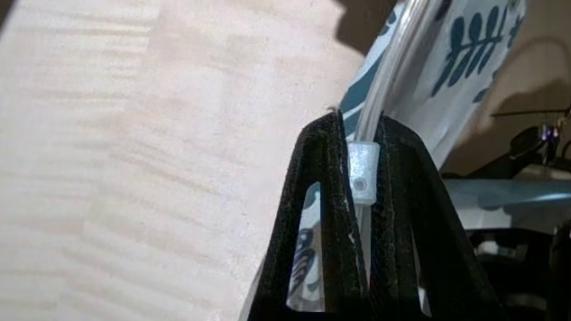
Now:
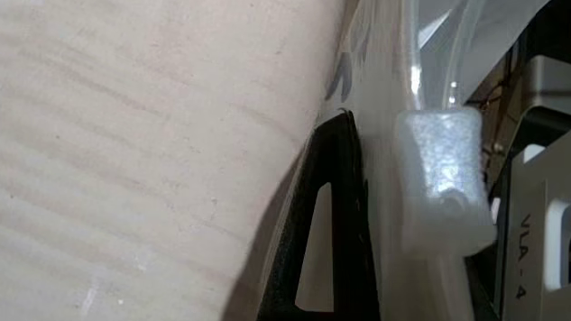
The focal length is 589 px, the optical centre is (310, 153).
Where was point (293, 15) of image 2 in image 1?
[334, 88]
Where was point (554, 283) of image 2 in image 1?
out of view
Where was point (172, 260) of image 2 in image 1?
[237, 320]
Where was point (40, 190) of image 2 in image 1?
[131, 269]
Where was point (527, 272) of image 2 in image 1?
out of view
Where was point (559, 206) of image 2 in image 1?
out of view
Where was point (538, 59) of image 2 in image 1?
out of view
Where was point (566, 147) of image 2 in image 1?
out of view
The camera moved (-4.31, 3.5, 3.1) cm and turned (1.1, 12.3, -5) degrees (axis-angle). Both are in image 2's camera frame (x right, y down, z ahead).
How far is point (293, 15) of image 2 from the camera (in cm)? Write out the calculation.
In image 1: (334, 88)
Lens distortion: small
Corrected for the turn = (334, 88) rotated by (-1.1, -12.3, 5) degrees = (212, 95)
Shift in x = 212 - 293 = -81 px
Pixels from centre = 212 - 310 = -98 px
Depth = (focal length × move right - pixels from centre × move ahead) / shift = (589 × (-4.31) - (-98) × 3.1) / (-81) = (-2538.59 - (-303.8)) / (-81) = -2234.79 / (-81) = 27.6 cm
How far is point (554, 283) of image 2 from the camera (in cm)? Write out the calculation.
In image 1: out of view, so can't triangulate
Depth ≈ 37.3 cm
